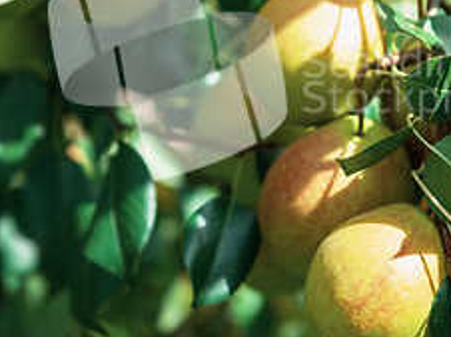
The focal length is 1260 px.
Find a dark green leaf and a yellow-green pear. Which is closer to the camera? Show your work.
Dark green leaf: at (122, 216), depth ≈ 61.4 cm
Yellow-green pear: at (376, 288), depth ≈ 49.0 cm
Compare the depths: 49.0 < 61.4
Closer: yellow-green pear
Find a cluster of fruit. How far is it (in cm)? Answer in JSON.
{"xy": [336, 206], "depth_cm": 53.5}
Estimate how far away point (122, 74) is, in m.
0.629
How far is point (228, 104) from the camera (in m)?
0.609
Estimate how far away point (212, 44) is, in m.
0.630
